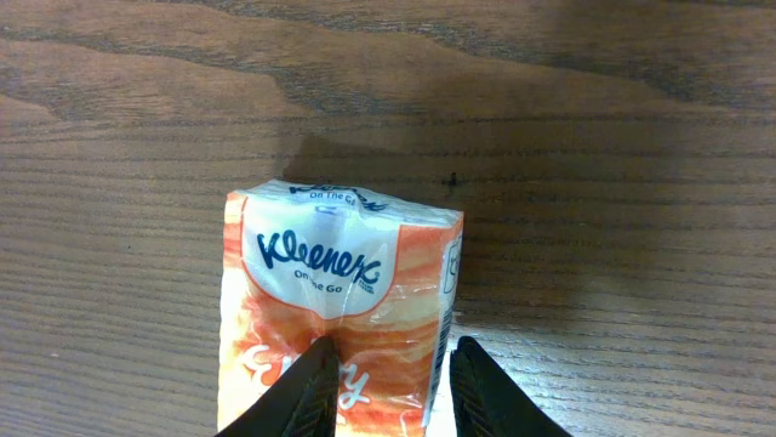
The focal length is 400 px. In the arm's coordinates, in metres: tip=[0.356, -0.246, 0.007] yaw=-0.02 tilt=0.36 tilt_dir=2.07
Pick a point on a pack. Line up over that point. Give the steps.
Pack: pixel (329, 260)
Going straight down, the gripper lands at: (387, 358)
Error right in the image: about -0.010 m
Error up in the image: about 0.027 m
Image right, in the arm's axes = (cos(yaw), sin(yaw)) = (cos(-0.02), sin(-0.02)) = (1.000, -0.020)
Image up, in the arm's axes = (-sin(yaw), cos(yaw)) = (0.020, 1.000)
Move = error right * image right + error up * image up = -0.010 * (1.000, -0.020) + 0.027 * (0.020, 1.000) = (-0.009, 0.027) m
New position = tip + move = (0.356, -0.246) + (-0.009, 0.027) = (0.347, -0.219) m
Distance to move = sqrt((-0.009)^2 + 0.027^2) = 0.028 m
Lined up already (within 0.02 m)? 0.028 >= 0.02, so no
